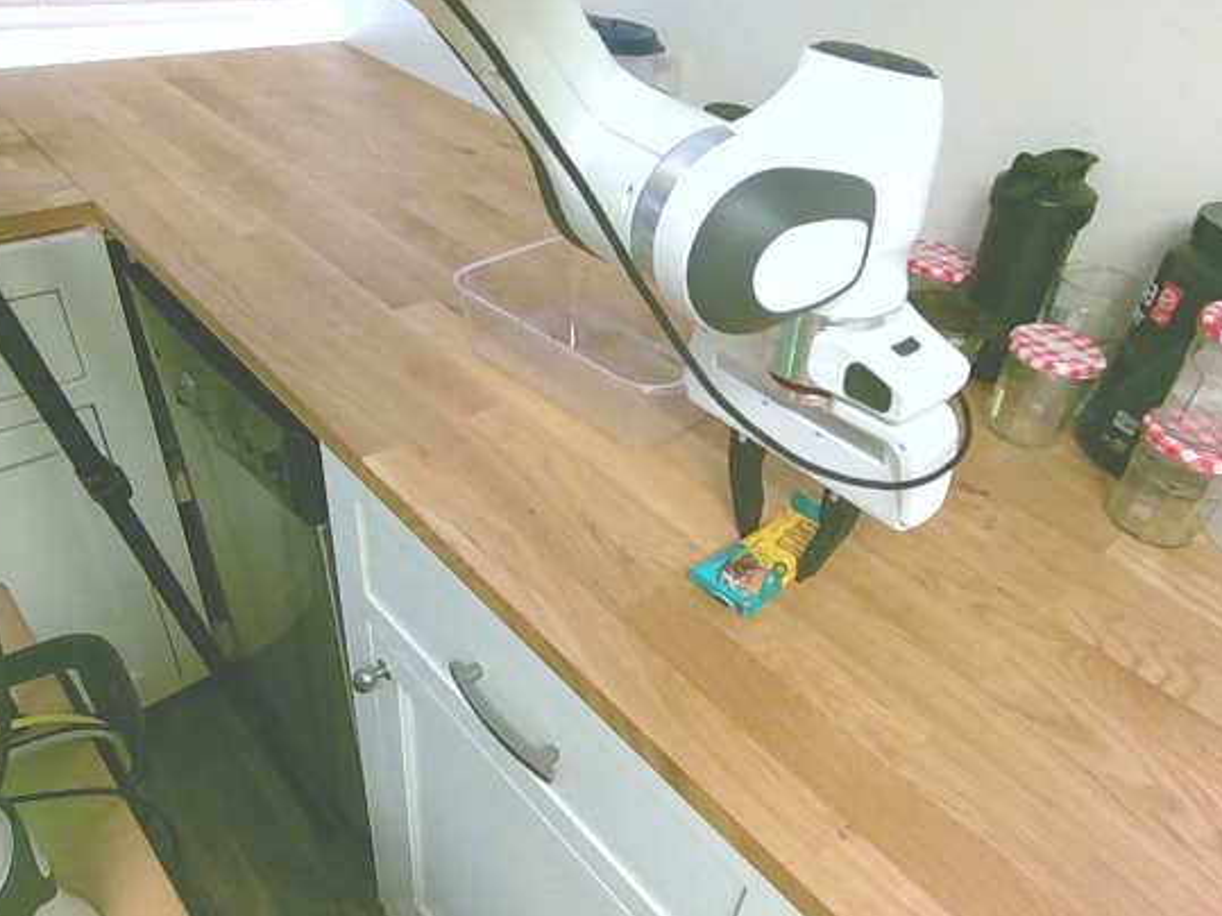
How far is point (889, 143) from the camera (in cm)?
42.9
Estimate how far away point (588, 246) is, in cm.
49.1
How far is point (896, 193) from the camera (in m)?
0.446
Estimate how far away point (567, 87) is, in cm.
43.9
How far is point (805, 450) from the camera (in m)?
0.565
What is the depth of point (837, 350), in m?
0.491
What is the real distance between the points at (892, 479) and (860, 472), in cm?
2.3
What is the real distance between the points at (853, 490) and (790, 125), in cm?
23.1
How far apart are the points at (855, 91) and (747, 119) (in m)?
0.052
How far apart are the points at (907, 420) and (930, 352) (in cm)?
4.9
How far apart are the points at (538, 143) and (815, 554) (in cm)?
32.7
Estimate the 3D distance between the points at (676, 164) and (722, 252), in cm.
5.3
